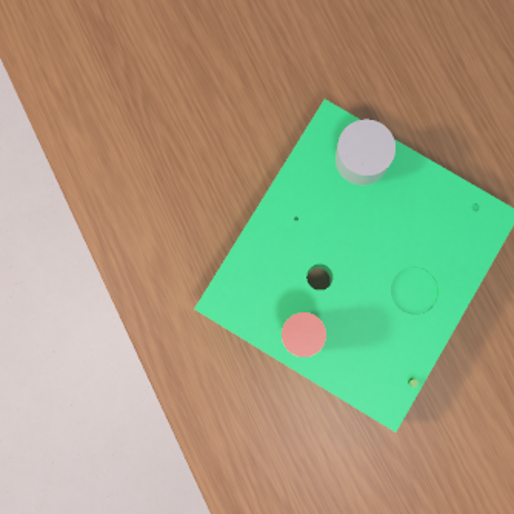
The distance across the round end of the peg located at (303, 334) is 33 mm.
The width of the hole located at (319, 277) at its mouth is 23 mm.
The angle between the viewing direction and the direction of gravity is 8°.
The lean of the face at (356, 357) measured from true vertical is 90°.
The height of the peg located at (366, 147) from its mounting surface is 30 mm.
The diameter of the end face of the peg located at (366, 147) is 48 mm.
